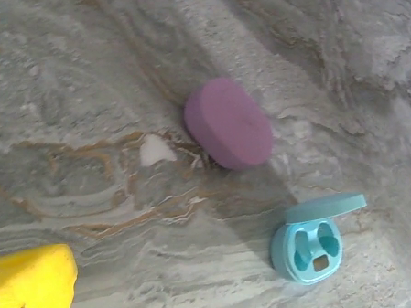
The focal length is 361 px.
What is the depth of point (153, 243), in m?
0.185
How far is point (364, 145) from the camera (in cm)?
34.9
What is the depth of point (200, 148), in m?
0.222
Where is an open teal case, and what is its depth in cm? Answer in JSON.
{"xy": [315, 247], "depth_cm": 23.6}
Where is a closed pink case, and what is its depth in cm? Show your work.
Position in the image: (228, 123)
Edges: (200, 88), (257, 164)
Apparent size = sqrt((257 - 200)^2 + (164 - 88)^2) = 95 px
Physical size ≈ 5.6 cm
Depth = focal length * physical size / apparent size = 361 * 5.6 / 95 = 21.3 cm
